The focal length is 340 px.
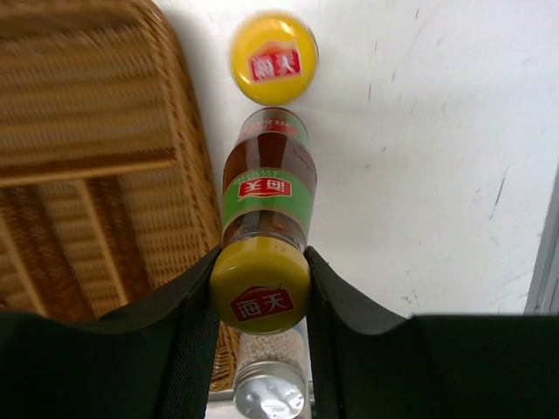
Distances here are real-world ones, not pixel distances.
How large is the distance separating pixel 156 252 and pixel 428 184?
0.969ft

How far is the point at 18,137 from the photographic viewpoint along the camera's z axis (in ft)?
1.041

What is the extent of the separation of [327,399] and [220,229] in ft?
0.904

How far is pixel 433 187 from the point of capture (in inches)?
13.66

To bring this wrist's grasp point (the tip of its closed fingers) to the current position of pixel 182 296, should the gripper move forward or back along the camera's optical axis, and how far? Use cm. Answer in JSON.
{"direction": "back", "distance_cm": 6.0}

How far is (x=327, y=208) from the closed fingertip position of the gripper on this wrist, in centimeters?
21.7

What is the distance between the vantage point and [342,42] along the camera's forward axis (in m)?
0.290

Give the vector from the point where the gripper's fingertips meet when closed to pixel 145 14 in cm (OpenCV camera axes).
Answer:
(-8.5, -15.3, 8.0)

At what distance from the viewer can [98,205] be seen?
302 mm

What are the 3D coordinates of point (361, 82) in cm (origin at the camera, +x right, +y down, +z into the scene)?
(7.3, -11.8, 30.4)

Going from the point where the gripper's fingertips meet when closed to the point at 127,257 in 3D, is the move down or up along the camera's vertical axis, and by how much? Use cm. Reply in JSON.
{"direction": "down", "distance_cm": 2.7}

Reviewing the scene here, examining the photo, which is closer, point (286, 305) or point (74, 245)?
point (286, 305)

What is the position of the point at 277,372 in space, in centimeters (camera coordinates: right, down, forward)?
(-0.2, 11.9, 25.8)

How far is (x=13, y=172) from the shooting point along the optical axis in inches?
11.73

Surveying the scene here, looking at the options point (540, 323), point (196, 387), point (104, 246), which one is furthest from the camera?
point (104, 246)

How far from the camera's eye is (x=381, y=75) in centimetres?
30.2

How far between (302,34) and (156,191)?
0.831 ft

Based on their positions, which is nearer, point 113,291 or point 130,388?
point 130,388

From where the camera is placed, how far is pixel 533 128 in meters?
0.321

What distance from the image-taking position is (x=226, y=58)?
296mm

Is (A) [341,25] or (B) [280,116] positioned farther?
(A) [341,25]

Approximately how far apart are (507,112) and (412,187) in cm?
10.7

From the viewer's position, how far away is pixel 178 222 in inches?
14.06

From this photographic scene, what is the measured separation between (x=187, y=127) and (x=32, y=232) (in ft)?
0.674

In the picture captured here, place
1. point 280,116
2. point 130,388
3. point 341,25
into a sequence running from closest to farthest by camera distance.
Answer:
point 130,388
point 280,116
point 341,25

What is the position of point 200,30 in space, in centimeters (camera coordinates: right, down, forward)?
(-6.7, -15.5, 28.7)

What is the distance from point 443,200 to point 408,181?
45 millimetres
